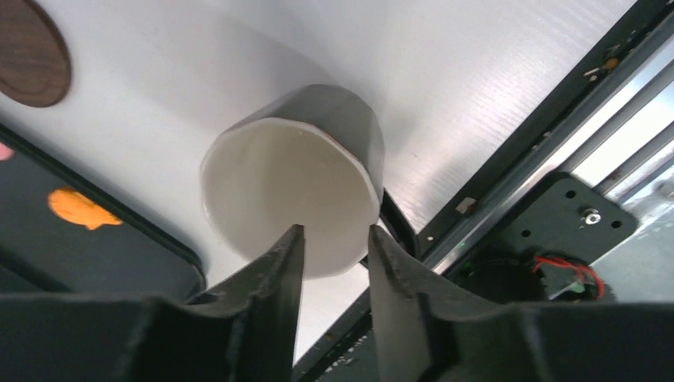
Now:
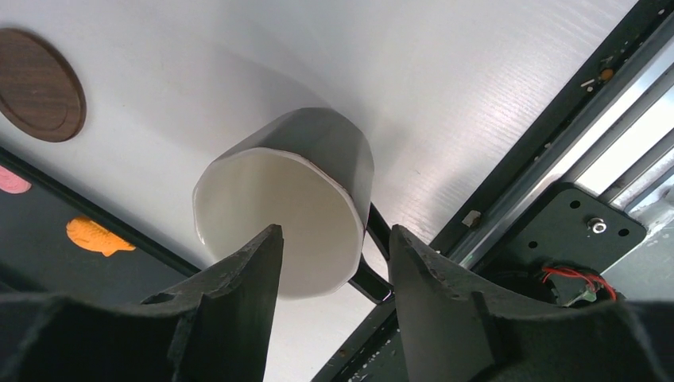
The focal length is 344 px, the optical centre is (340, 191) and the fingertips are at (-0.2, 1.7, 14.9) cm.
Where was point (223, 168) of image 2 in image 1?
[234, 138]
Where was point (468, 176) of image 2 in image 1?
[466, 161]
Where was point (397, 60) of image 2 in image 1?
[404, 37]
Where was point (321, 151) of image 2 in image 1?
[336, 124]
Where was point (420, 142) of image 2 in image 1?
[419, 125]
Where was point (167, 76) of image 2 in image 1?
[163, 42]
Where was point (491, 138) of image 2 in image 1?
[492, 123]
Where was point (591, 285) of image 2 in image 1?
[580, 276]
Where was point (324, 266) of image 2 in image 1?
[331, 245]
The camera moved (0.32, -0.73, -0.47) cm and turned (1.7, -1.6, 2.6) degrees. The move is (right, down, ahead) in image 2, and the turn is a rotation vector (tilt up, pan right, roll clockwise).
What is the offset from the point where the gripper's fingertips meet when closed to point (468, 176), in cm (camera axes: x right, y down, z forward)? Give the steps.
In image 1: (466, 161)
Lens distortion: small
With the camera's turn undone = (466, 161) rotated by (-1.7, 1.6, -2.6) degrees = (475, 165)
Parallax in y = 165 - 176 = -11 px
Pixels from centre = 165 - 191 = -26 px
Depth = (focal length * move down - pixels from centre * move ahead) / parallax = (344 * (-0.73) - (-26) * (-0.47)) / (-11) = (-251.12 - 12.22) / (-11) = -263.34 / (-11) = 23.9 cm
Right of the camera = (x - centre x) * depth / focal length = (468 - 340) * 23.9 / 344 = 8.9 cm
Down from the camera = (y - centre y) * depth / focal length = (176 - 191) * 23.9 / 344 = -1.0 cm
Offset = (right, down, depth) - fingertips = (8.9, -1.0, 23.9) - (-0.2, 1.7, 14.9) = (9.1, -2.7, 9.0) cm
Between the fingers? no
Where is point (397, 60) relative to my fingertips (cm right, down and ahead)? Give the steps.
In image 1: (404, 37)
Lens distortion: small
With the camera's turn undone = (404, 37) rotated by (-1.7, 1.6, -2.6) degrees = (406, 45)
Parallax in y = 45 - 60 = -15 px
Pixels from centre = 45 - 191 = -146 px
Depth = (focal length * move down - pixels from centre * move ahead) / parallax = (344 * (-0.73) - (-146) * (-0.47)) / (-15) = (-251.12 - 68.62) / (-15) = -319.74 / (-15) = 21.3 cm
Right of the camera = (x - centre x) * depth / focal length = (397 - 340) * 21.3 / 344 = 3.5 cm
Down from the camera = (y - centre y) * depth / focal length = (60 - 191) * 21.3 / 344 = -8.1 cm
Offset = (right, down, depth) - fingertips = (3.5, -8.1, 21.3) - (-0.2, 1.7, 14.9) = (3.7, -9.8, 6.4) cm
Between the fingers? no
